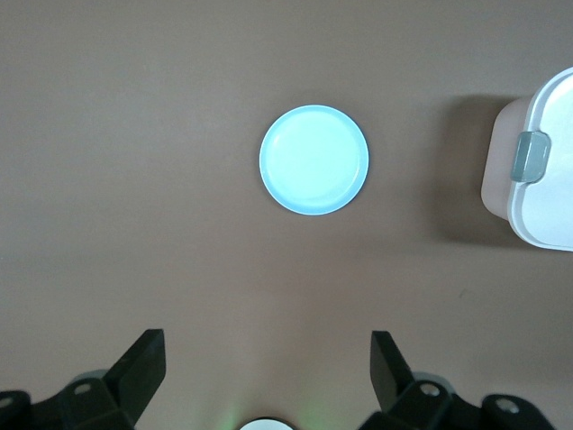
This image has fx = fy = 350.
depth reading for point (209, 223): 64.5 cm
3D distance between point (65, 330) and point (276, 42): 68.6 cm
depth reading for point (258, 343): 68.7 cm
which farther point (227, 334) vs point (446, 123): Point (227, 334)
